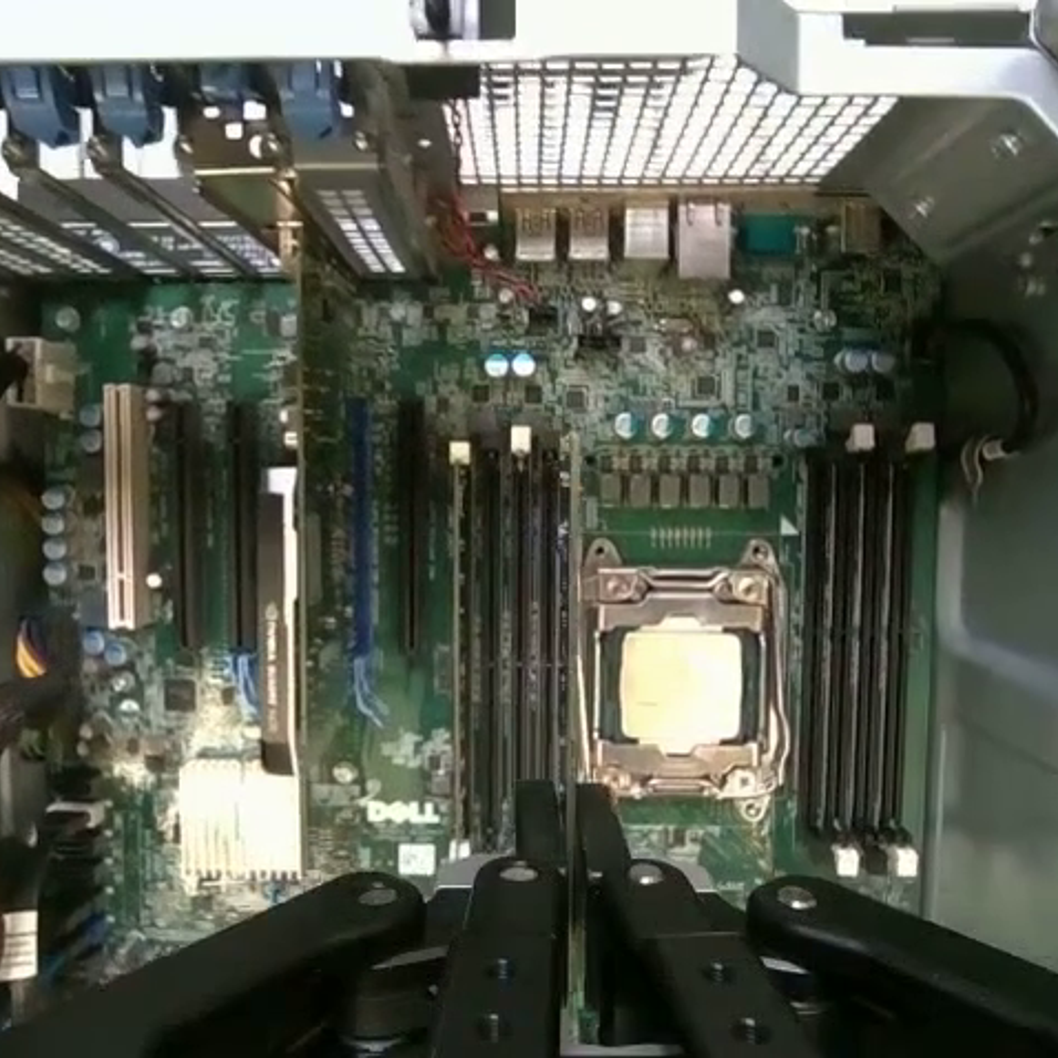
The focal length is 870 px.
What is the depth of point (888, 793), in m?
0.311
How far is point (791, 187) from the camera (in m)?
0.268
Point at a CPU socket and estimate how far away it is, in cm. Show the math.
Position in the image: (682, 662)
Edges: (686, 569), (686, 793)
Apparent size = 793 - 569 = 224 px
Actual size ~ 8.1 cm
Distance from the camera = focal length * actual size / apparent size = 870 * 8.1 / 224 = 31.5 cm
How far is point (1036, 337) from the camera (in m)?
0.251
